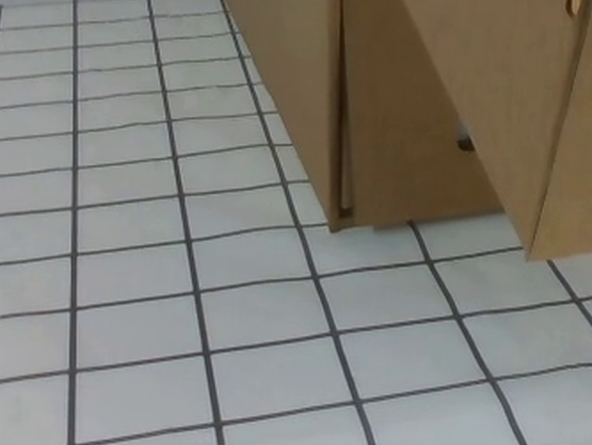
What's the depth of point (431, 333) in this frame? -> 0.399 metres.
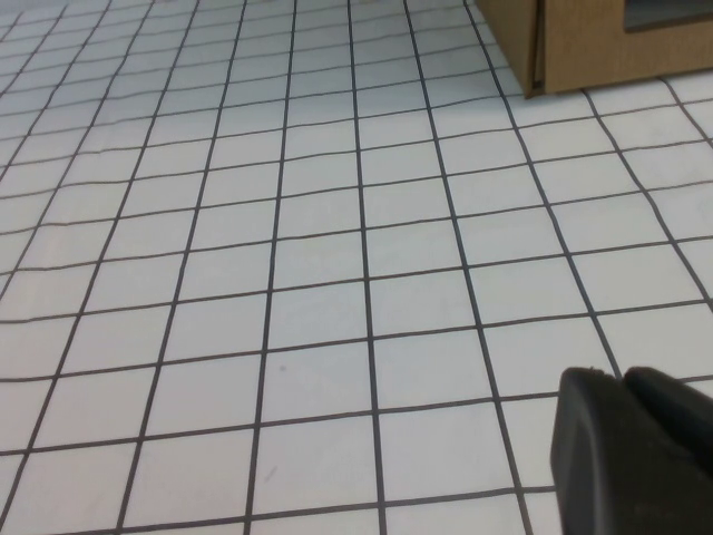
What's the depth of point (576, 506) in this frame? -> 0.103 metres.
